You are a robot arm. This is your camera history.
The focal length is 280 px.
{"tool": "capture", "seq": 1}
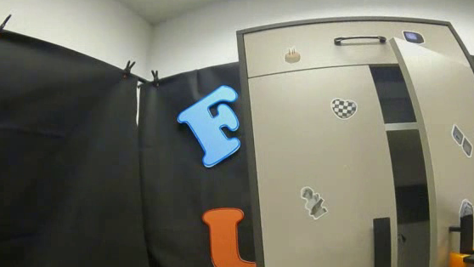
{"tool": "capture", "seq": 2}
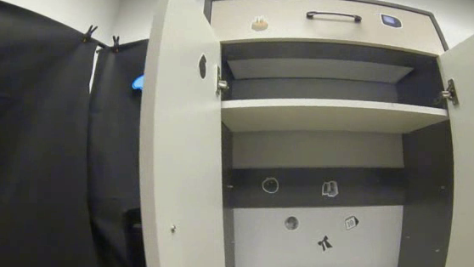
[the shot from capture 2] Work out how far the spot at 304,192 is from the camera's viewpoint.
670 mm

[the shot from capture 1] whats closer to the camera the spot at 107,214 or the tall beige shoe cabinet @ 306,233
the tall beige shoe cabinet @ 306,233

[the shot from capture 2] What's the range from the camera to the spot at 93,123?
932 mm

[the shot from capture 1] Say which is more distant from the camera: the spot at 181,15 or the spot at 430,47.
the spot at 181,15

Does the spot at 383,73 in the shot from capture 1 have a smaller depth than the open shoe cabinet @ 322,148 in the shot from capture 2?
yes

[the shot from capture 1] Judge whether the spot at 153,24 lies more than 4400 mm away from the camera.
no

